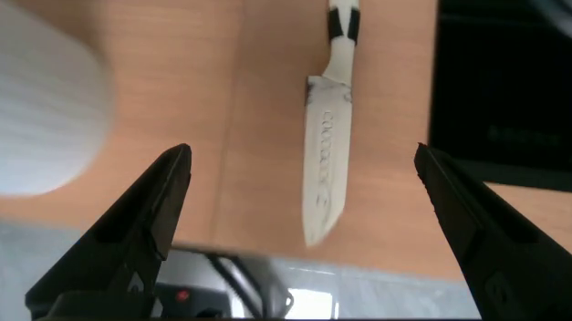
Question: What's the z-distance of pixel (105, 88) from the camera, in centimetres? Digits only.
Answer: 27.9

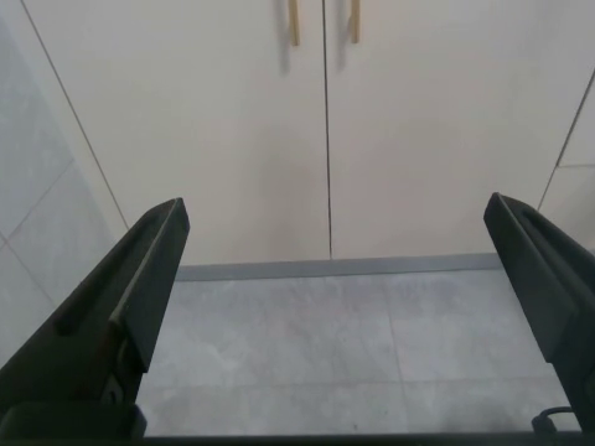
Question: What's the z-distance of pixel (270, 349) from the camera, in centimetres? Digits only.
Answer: 82.6

